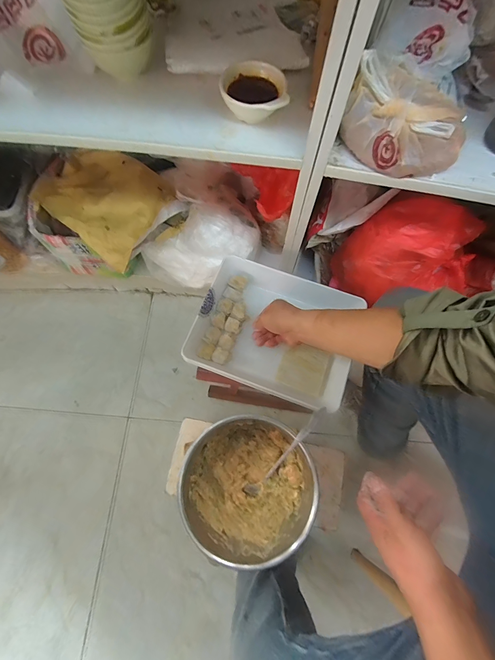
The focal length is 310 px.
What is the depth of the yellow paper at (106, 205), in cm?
76.9
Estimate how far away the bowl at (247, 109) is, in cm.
48.0
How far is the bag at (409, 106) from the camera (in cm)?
45.4
